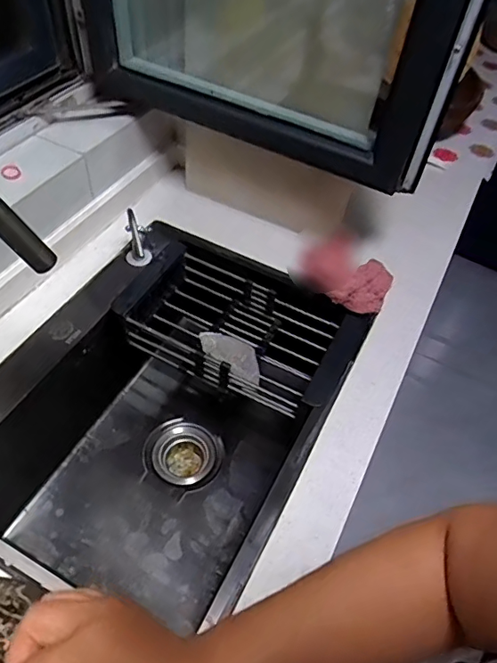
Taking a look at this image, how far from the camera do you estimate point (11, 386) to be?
0.70 meters

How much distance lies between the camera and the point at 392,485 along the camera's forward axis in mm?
1422

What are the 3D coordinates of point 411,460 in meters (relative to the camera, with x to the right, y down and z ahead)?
(0.464, 0.367, 1.443)

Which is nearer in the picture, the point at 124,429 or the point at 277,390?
the point at 277,390

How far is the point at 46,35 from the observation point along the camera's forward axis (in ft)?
2.88

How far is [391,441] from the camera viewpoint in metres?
1.45

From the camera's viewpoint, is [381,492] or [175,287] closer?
[175,287]

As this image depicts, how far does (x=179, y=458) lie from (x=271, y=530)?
343 mm

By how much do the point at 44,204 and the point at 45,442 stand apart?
39.7cm

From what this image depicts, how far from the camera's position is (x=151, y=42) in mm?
846

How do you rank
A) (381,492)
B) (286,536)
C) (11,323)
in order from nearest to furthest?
1. (286,536)
2. (11,323)
3. (381,492)

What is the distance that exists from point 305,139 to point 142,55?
0.36 metres

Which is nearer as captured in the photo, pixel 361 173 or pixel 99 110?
pixel 361 173

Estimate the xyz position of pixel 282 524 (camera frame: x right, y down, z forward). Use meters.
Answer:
(0.041, 0.233, 0.611)

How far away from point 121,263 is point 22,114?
0.29 meters

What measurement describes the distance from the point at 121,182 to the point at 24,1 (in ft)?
1.05

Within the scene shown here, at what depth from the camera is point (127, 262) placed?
34.50 inches

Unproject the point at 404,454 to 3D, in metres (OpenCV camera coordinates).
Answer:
(0.447, 0.353, 1.447)

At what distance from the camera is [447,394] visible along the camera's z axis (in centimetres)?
148.8

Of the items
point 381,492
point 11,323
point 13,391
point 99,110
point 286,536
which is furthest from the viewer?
point 381,492

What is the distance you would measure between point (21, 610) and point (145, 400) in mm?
700

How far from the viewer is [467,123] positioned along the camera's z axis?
87.9 centimetres

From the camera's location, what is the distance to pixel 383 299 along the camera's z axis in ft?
2.68
